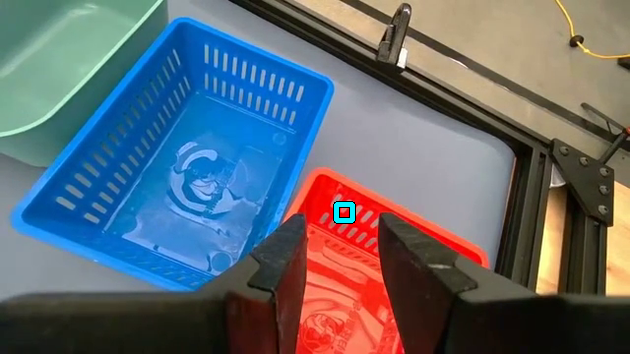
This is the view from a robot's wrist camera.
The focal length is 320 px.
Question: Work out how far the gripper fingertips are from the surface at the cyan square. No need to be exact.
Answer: 91 mm

